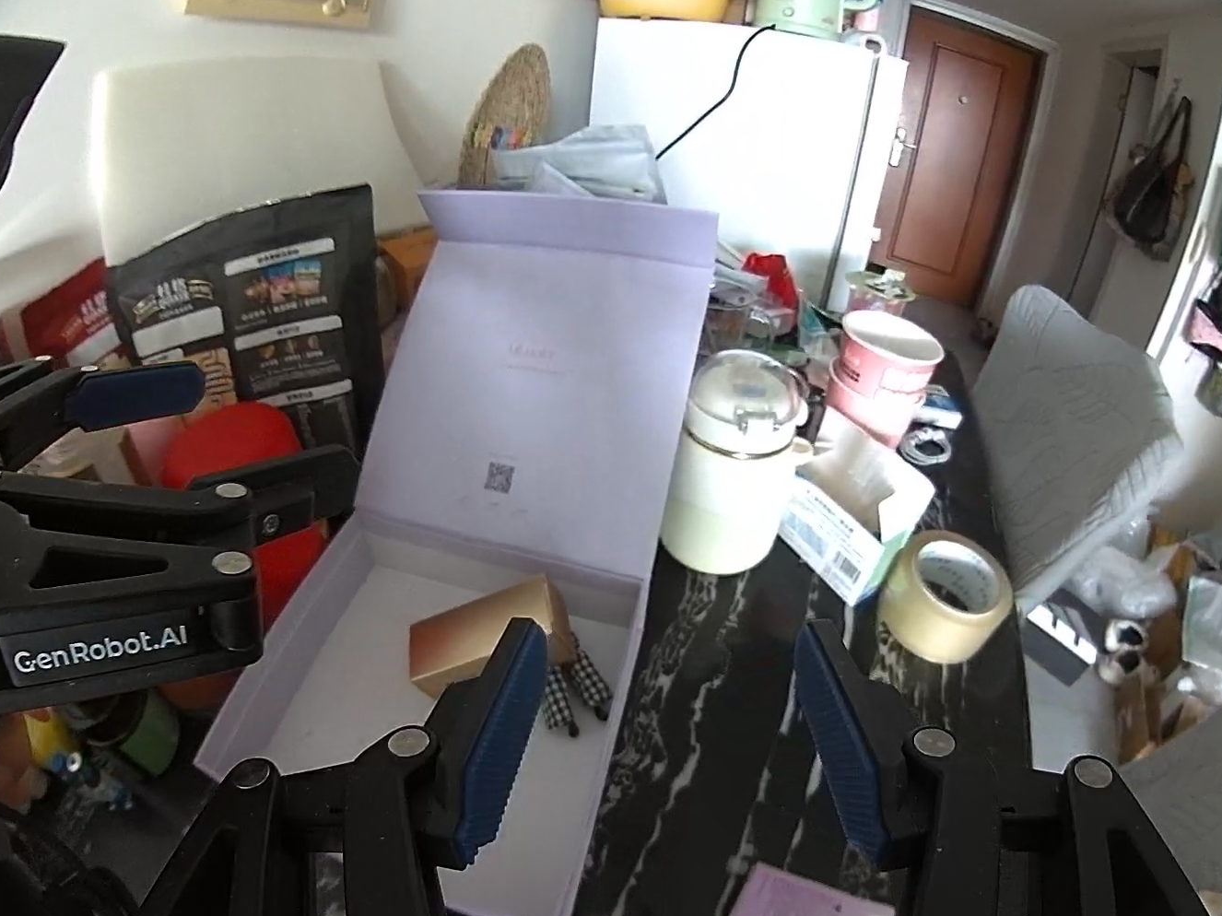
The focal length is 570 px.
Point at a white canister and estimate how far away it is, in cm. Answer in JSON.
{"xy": [741, 452], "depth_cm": 36.7}
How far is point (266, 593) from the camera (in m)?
0.300
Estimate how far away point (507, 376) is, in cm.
37.7
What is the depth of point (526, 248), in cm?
39.5
